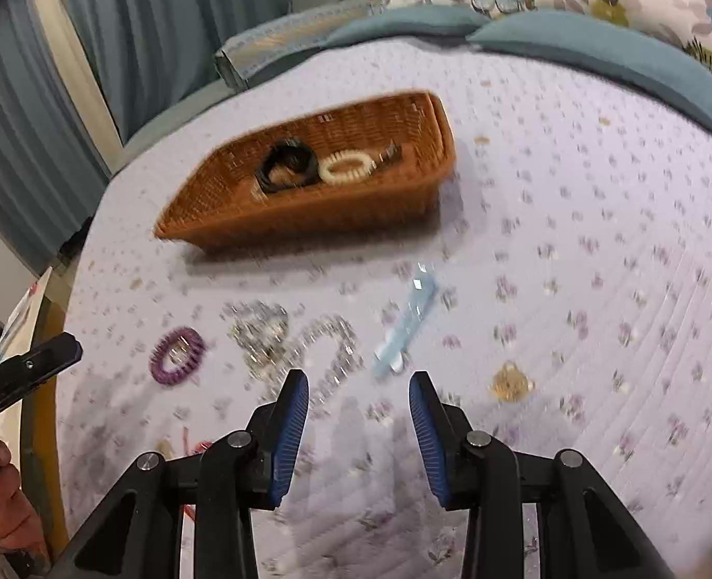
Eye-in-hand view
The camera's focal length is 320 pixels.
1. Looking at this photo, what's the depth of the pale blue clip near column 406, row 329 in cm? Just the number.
19.2
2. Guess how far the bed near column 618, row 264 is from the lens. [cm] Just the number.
16.7
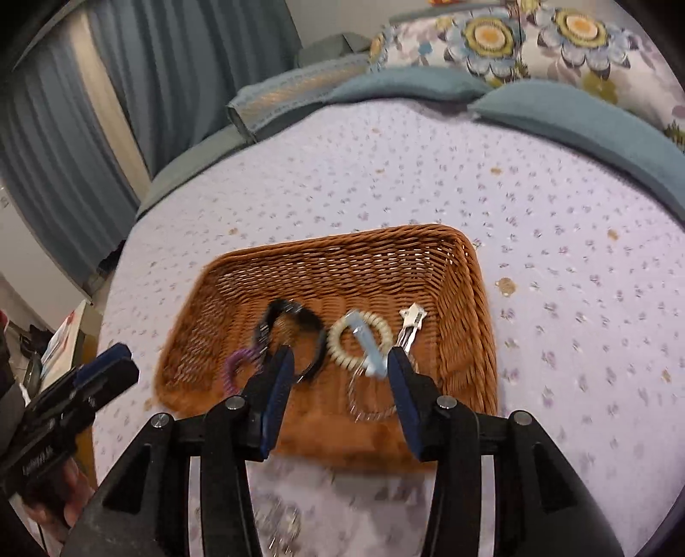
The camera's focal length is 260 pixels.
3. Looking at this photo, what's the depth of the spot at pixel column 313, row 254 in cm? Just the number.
25.8
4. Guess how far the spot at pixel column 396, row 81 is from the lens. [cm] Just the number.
58.2
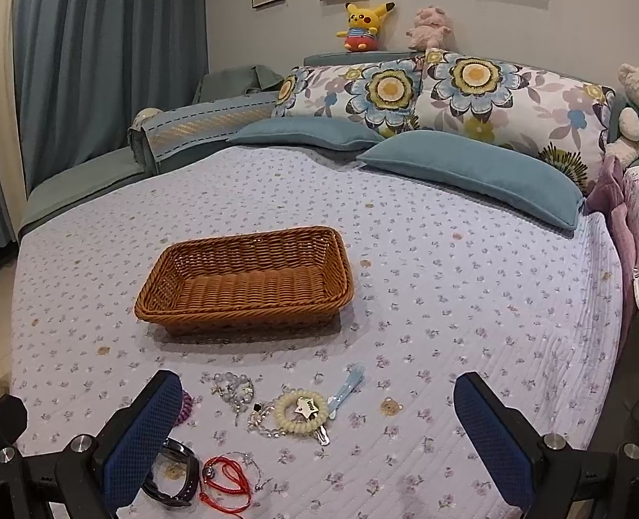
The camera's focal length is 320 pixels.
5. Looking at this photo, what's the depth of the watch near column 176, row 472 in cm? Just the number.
23.8
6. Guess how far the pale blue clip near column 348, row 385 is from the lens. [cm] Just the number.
33.1
